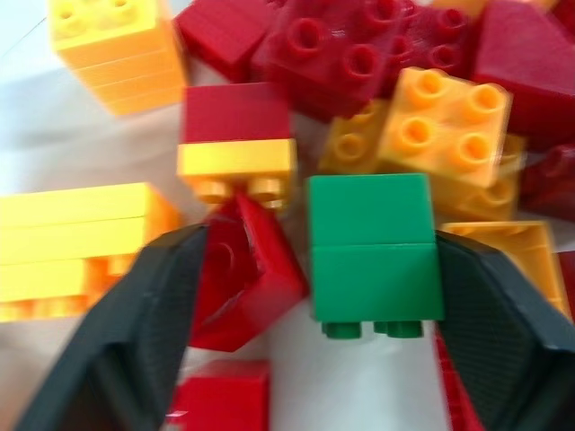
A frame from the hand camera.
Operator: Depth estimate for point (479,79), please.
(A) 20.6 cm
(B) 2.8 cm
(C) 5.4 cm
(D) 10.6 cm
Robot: (D) 10.6 cm
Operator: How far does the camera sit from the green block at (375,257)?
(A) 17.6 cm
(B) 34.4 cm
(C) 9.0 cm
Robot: (C) 9.0 cm
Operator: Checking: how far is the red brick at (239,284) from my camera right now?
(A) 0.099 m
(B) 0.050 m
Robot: (A) 0.099 m
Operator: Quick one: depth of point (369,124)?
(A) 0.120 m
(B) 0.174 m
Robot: (A) 0.120 m
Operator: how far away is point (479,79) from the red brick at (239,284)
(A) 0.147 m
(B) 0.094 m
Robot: (B) 0.094 m
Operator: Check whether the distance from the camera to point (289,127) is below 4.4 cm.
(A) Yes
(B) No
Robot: (B) No
